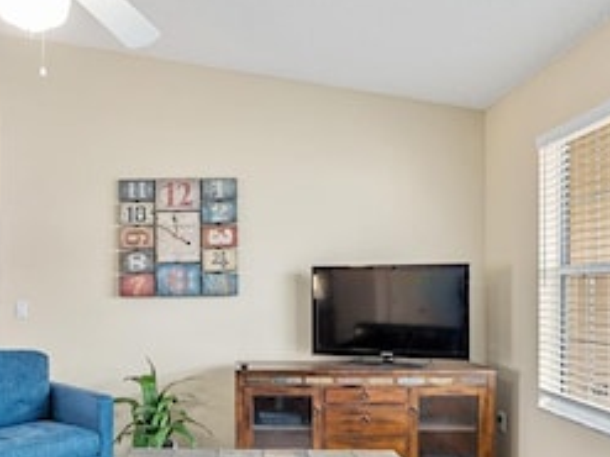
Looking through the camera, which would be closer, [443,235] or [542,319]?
[542,319]

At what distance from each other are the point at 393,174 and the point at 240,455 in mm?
2339

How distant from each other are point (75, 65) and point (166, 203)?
44.7 inches

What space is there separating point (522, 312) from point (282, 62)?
209 centimetres

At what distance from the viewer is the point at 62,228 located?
4273 mm

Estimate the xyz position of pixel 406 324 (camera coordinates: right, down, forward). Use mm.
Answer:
(599, 617, 4063)

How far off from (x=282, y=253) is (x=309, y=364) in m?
0.78

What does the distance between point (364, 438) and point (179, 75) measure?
2644mm

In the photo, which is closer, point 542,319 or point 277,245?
point 542,319

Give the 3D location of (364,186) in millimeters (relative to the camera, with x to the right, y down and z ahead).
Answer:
(364, -253, 4472)

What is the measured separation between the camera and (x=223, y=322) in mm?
4316

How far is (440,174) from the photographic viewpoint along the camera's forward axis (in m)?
4.51

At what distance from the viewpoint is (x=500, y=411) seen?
13.4 ft

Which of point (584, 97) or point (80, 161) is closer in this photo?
point (584, 97)

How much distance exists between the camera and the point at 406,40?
3.59 metres

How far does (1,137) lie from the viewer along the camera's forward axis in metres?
4.29

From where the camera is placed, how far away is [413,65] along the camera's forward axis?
3922 mm

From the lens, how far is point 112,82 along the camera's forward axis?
4.41m

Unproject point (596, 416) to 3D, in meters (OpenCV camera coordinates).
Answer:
(1.33, 0.89, 3.10)

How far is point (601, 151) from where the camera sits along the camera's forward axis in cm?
325

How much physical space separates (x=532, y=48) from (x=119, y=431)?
331 centimetres
